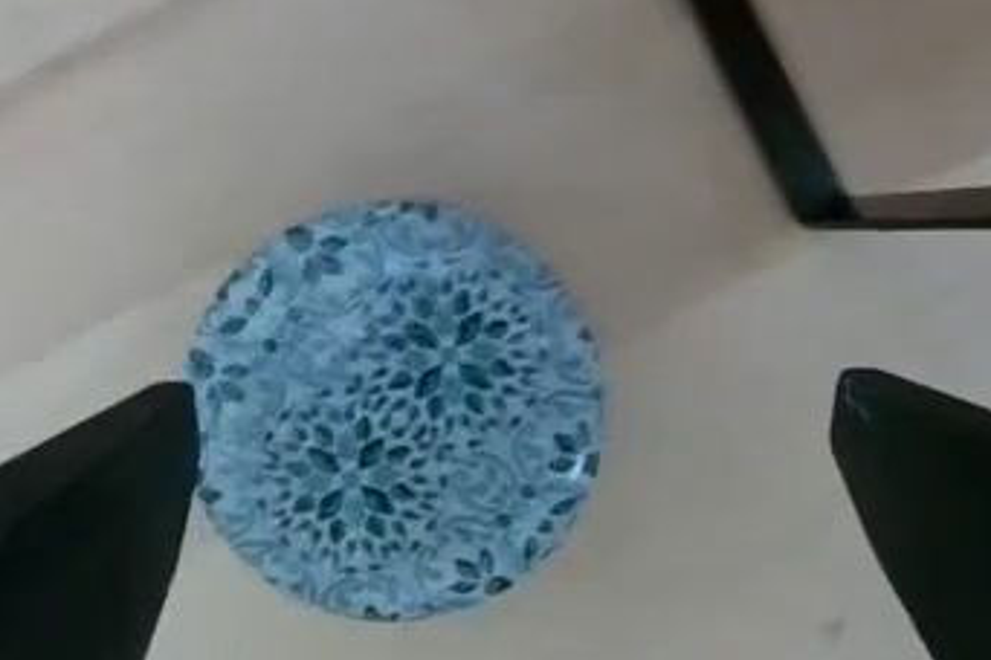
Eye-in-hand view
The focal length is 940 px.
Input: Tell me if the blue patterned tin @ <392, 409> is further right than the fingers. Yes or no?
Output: No
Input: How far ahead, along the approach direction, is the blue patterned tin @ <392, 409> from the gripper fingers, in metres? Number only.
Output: 0.026
